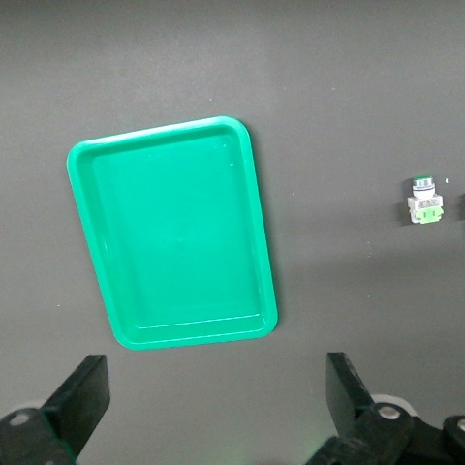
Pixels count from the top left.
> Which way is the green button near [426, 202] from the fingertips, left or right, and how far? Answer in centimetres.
Best guess: 25.8 cm to the right.
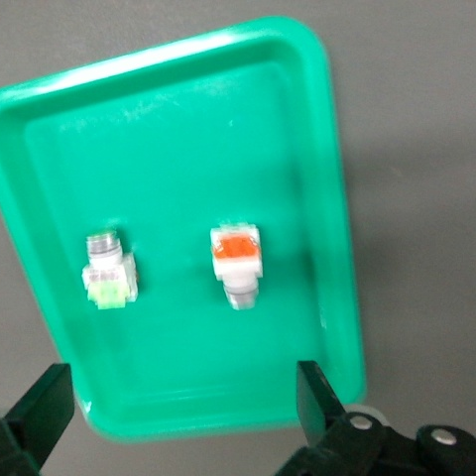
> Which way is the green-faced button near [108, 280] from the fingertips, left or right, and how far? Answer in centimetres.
Best guess: 7.4 cm to the left.
